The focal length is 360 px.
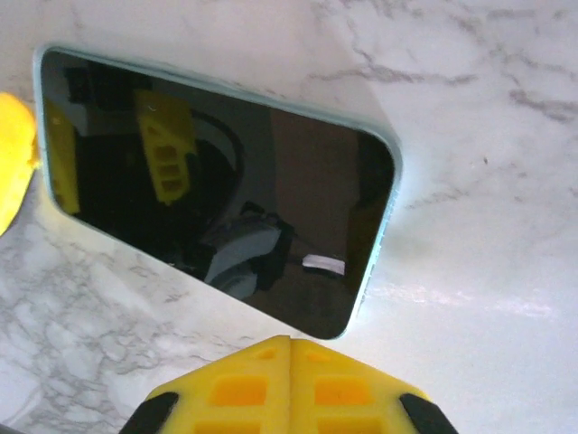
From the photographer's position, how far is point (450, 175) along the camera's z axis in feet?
0.346

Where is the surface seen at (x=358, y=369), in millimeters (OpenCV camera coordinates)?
(14, 31, 72)

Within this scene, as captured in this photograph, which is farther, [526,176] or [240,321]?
[240,321]

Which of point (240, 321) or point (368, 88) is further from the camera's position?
point (240, 321)

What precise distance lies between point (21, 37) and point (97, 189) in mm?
77

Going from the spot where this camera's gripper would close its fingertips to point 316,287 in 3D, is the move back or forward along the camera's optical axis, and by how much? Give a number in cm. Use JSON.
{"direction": "forward", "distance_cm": 3.8}

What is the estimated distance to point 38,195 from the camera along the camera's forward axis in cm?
18.3

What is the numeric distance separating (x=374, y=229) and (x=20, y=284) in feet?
0.713

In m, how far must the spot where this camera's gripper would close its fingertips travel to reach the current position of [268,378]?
0.024

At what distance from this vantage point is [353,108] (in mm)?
111

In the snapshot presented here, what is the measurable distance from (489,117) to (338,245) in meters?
0.059

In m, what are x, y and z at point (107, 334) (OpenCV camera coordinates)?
(-0.099, 0.063, 0.193)

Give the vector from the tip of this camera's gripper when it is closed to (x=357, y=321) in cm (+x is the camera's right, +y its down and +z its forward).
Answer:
(2.5, 0.1, 3.8)

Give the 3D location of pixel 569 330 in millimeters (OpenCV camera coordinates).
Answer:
(83, 33, 104)

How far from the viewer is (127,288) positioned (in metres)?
0.176

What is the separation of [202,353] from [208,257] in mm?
53

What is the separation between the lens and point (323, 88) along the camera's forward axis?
11.2 cm

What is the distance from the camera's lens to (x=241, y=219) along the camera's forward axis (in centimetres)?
13.4

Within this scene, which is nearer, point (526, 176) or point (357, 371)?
point (357, 371)

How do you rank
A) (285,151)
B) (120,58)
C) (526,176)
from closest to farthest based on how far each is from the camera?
(526,176)
(285,151)
(120,58)

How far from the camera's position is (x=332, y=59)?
10.9 centimetres

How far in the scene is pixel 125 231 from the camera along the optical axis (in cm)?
15.8

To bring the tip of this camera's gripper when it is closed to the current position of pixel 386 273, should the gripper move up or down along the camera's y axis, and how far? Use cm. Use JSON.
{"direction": "up", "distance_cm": 1.8}

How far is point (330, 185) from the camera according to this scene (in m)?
0.116

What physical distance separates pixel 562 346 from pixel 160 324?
16.1 centimetres

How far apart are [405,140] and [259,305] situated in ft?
0.275

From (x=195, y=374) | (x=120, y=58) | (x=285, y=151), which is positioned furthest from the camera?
(x=120, y=58)
